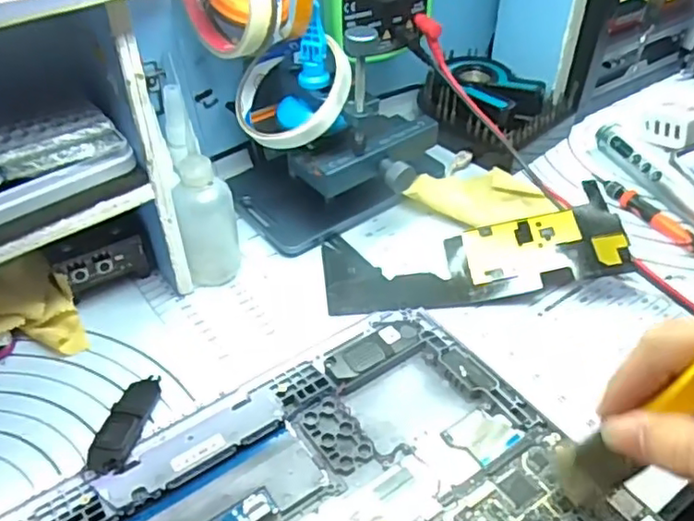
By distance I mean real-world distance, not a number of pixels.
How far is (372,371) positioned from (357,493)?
7.3 cm

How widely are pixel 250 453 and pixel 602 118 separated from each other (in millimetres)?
434

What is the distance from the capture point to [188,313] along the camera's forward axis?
41.5 cm

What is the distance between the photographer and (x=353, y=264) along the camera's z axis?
441 mm

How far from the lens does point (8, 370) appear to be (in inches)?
14.95

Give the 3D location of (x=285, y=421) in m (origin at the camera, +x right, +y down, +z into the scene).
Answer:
(-0.034, 0.088, 0.351)

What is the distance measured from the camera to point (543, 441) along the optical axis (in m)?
0.34

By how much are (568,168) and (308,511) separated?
1.173ft

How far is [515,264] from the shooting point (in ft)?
1.39

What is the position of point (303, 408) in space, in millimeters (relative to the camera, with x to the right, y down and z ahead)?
(-24, 82, 357)

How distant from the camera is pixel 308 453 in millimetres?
338

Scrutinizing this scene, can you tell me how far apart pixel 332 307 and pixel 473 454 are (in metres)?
0.13

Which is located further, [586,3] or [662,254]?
[586,3]

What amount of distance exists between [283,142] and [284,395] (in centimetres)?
16.0

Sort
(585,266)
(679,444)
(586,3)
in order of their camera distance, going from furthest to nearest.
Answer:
(586,3)
(585,266)
(679,444)

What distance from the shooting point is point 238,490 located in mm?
323

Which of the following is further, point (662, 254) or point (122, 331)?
point (662, 254)

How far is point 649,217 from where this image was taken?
0.48m

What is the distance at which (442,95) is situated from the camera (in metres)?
0.54

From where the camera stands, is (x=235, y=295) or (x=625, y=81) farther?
(x=625, y=81)

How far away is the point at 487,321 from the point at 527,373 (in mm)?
44

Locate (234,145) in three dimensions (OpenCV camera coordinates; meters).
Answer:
(-0.086, -0.088, 0.492)

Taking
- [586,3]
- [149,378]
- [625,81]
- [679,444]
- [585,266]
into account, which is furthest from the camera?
[625,81]
